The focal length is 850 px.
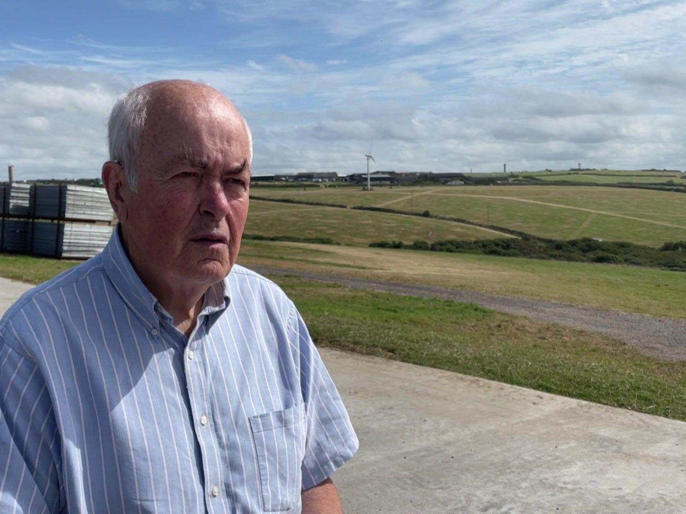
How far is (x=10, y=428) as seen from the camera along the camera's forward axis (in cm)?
173

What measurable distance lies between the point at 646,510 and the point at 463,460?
1.10 metres

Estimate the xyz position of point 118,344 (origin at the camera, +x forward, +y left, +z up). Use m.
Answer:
(1.91, 0.51, -0.20)

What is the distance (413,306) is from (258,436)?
12.6 m

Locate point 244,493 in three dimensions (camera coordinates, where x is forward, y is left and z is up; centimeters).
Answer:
(197, 23, -55)

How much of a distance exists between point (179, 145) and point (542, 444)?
3.99m

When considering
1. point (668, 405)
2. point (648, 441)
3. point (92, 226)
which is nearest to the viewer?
point (648, 441)

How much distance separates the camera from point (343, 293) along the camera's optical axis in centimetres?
1605

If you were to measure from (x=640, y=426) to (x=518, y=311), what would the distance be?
10509 millimetres

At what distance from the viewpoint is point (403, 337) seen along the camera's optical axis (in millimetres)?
9283

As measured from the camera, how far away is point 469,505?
4.32m

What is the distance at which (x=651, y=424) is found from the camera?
5810mm

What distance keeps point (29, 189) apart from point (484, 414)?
72.1 feet

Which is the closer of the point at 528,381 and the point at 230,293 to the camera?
the point at 230,293

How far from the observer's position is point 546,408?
20.3ft

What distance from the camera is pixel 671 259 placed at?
1740 inches

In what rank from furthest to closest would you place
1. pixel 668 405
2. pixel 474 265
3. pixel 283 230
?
pixel 283 230, pixel 474 265, pixel 668 405

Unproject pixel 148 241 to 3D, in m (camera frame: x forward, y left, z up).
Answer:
(1.98, 0.46, 0.04)

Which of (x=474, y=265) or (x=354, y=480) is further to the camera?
(x=474, y=265)

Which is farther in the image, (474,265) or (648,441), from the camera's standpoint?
(474,265)

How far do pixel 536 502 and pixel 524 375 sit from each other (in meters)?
3.37

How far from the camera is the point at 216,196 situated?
6.48ft

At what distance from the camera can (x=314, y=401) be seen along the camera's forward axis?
2.31 m
